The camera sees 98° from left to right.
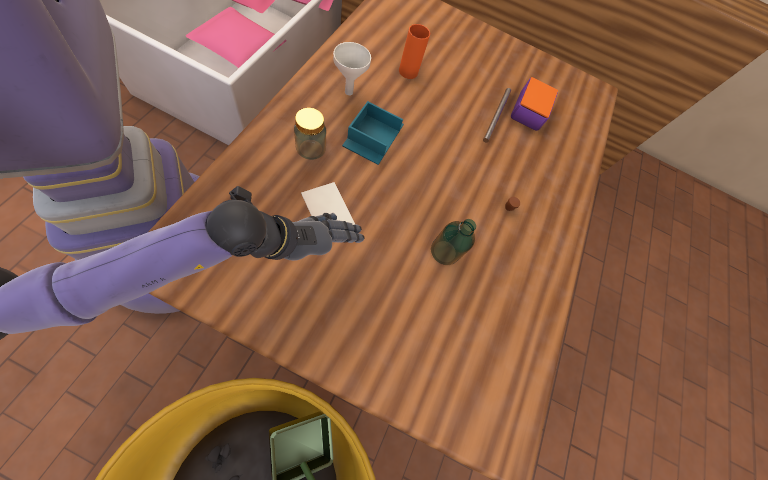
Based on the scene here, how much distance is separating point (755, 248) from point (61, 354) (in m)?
3.488

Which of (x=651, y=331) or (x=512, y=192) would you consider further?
(x=651, y=331)

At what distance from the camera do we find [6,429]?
42.98 inches

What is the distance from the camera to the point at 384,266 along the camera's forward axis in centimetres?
70.7

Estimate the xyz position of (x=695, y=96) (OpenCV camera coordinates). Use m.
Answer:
(1.193, -0.550, 1.276)

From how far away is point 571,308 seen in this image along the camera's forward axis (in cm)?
162.2

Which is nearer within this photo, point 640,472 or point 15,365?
point 15,365

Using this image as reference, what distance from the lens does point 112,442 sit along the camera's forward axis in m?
1.125

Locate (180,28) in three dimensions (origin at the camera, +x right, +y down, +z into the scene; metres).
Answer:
(-1.043, -1.084, 1.708)

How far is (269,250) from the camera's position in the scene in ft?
1.467

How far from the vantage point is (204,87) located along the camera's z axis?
4.340 ft

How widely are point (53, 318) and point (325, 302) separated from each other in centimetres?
38.3

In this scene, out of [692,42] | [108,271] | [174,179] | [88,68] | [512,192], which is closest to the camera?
[108,271]

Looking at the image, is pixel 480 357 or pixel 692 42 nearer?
pixel 480 357

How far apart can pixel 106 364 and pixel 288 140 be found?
44.14 inches

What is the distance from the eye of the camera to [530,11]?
50.72 inches

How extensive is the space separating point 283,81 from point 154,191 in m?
0.900

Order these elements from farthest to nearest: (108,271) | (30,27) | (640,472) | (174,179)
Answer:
1. (640,472)
2. (174,179)
3. (30,27)
4. (108,271)

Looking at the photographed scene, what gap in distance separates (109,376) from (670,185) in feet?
9.916

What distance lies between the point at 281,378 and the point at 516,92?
50.80 inches

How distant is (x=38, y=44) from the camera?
1.436 feet

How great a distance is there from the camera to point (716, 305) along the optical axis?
1.778 meters

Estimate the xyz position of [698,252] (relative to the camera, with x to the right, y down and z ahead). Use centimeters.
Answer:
(179.5, 7.1, 190.1)
